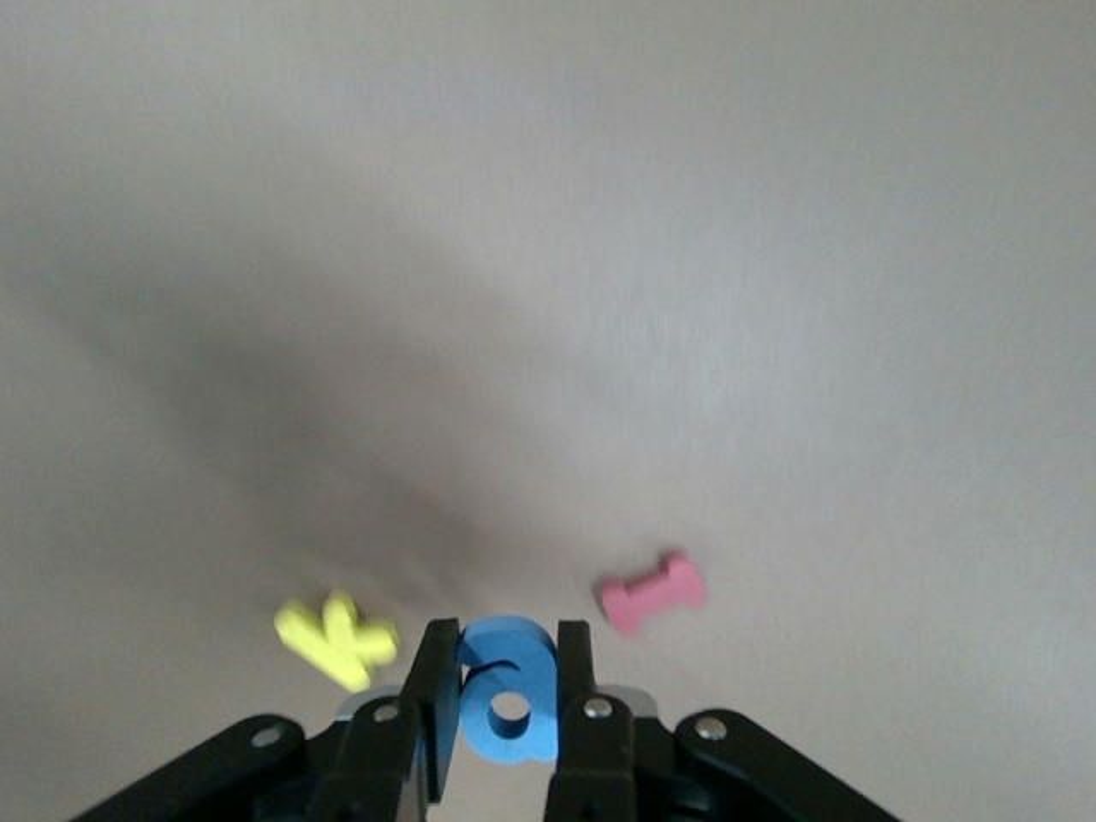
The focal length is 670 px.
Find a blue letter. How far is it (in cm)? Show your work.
Position in the image: (506, 689)
Opposite edges: (507, 615), (507, 762)
Apparent span = 762 − 615 = 147 px
Actual span ≈ 3.2 cm
Distance = focal length × actual span ÷ apparent span = 670 × 3.2 ÷ 147 = 14.6 cm
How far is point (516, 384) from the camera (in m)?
0.20
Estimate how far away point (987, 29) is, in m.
0.19
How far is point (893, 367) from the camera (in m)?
0.20
